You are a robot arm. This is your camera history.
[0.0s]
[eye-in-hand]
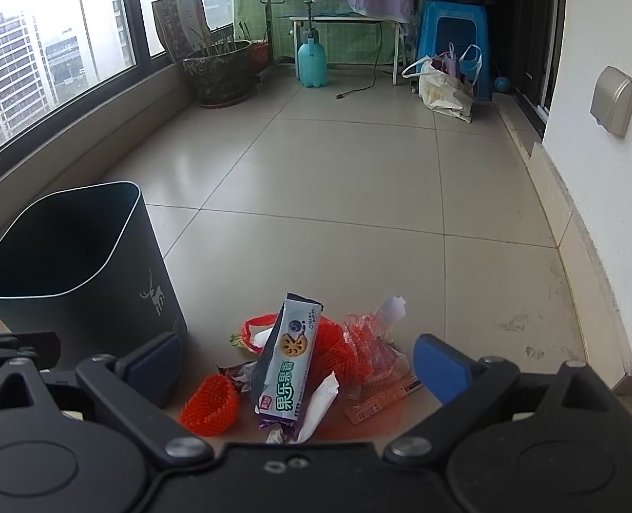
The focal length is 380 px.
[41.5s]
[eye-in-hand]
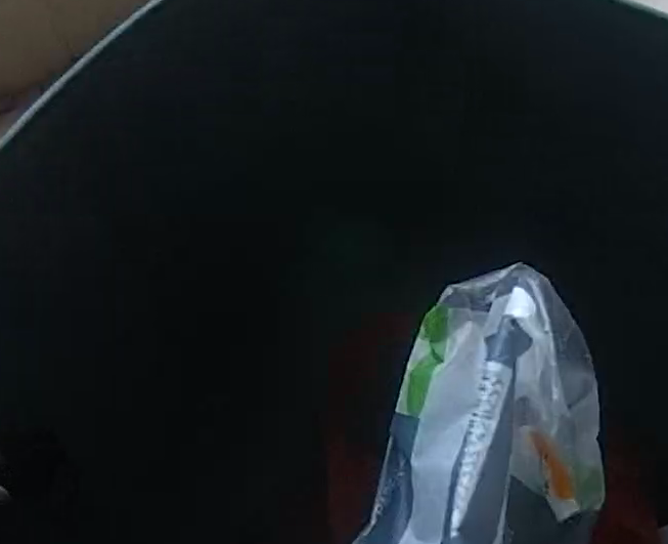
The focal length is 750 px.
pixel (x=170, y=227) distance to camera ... 21.2 centimetres
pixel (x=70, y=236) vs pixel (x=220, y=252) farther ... Pixel (x=220, y=252)
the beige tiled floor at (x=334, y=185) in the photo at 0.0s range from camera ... 95.5 centimetres
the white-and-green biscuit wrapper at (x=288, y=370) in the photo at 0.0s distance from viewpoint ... 47.8 centimetres
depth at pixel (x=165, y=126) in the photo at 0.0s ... 134.7 centimetres
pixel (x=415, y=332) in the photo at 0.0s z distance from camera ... 61.2 centimetres
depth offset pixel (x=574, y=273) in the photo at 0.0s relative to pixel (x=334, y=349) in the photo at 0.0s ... 8.5 centimetres
